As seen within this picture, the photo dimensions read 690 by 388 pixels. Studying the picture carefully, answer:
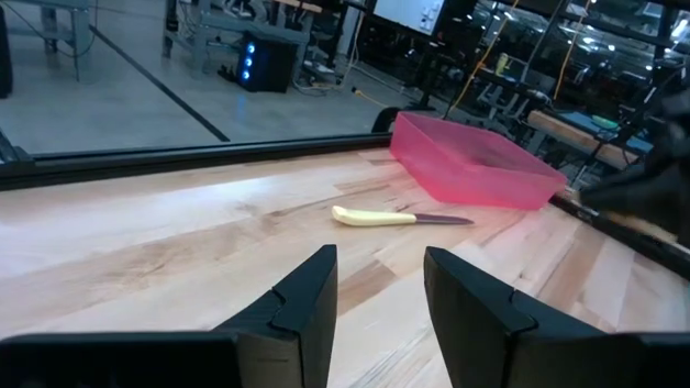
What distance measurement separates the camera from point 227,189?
0.37m

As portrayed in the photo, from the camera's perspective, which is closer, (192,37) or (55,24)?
(55,24)

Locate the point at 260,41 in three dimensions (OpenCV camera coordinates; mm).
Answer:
(-702, -1271, 2980)

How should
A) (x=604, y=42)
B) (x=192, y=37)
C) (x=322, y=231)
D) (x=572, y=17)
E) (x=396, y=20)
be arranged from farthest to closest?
(x=396, y=20)
(x=572, y=17)
(x=604, y=42)
(x=192, y=37)
(x=322, y=231)

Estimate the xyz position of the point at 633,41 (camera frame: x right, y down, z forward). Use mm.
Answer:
(2703, -1432, 3300)

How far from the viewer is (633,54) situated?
3.25 metres

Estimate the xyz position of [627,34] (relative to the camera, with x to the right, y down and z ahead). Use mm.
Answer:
(2801, -1578, 3488)

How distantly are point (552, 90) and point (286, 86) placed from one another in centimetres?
257.3

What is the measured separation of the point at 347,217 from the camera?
1.226 ft

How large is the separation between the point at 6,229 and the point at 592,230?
0.75 meters

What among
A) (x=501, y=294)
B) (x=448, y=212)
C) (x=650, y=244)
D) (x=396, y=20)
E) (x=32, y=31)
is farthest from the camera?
(x=396, y=20)

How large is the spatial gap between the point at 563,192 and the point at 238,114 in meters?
2.42

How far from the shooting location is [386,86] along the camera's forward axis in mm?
4959

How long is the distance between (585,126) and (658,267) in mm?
1553

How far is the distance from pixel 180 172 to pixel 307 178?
143 mm

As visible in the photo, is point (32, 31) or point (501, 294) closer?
point (501, 294)

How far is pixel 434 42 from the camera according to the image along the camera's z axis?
3.78 meters

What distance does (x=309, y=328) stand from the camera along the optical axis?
0.07 meters

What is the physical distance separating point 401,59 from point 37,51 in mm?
3822

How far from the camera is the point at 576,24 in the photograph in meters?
3.69

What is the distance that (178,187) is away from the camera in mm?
343

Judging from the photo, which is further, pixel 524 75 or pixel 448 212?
pixel 524 75

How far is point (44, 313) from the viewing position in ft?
0.66
